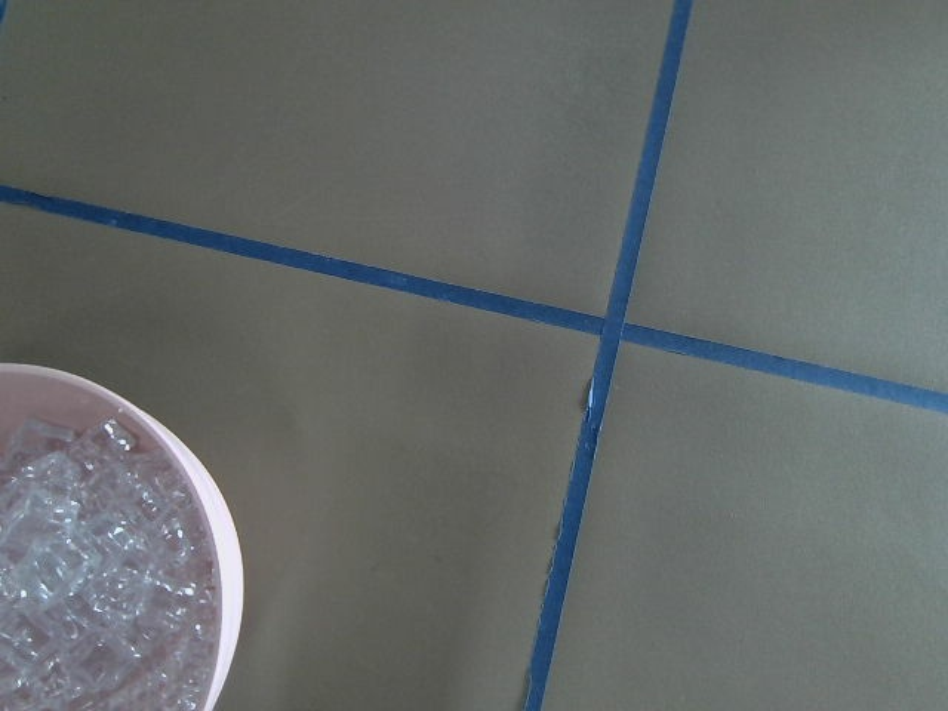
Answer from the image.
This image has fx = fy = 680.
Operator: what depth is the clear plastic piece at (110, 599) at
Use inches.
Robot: 12.3 inches
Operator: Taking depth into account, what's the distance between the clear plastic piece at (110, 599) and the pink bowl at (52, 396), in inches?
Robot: 3.8 inches
